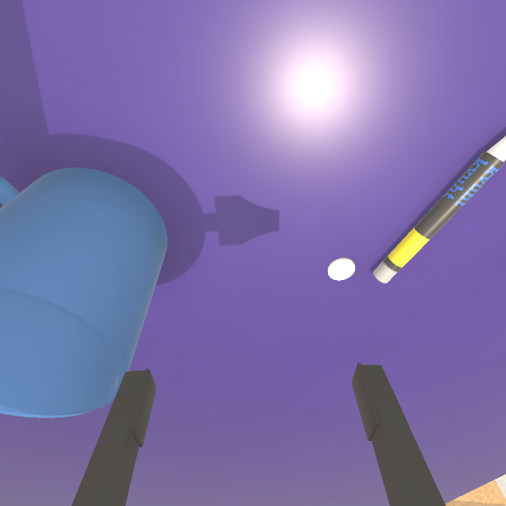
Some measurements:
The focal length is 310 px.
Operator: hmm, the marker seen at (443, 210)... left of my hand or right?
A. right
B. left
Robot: A. right
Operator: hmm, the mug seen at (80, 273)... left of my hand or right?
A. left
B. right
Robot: A. left
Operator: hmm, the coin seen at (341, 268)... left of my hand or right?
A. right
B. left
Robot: A. right
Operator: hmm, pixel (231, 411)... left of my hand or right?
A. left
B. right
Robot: A. left
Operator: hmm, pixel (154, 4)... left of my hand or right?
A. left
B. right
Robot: A. left
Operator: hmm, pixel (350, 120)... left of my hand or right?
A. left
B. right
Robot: B. right
